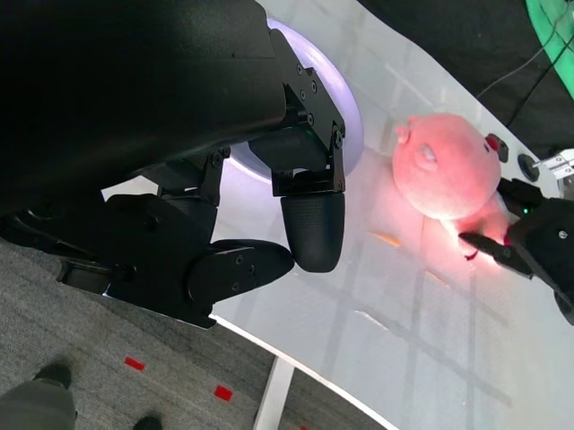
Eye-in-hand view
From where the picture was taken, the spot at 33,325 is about twenty-nine inches away.
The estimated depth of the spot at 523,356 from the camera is eighteen inches.
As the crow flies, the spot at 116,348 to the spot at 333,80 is twenty-nine inches.
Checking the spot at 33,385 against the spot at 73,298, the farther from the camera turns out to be the spot at 73,298.
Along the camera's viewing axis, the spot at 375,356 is thirteen inches out.
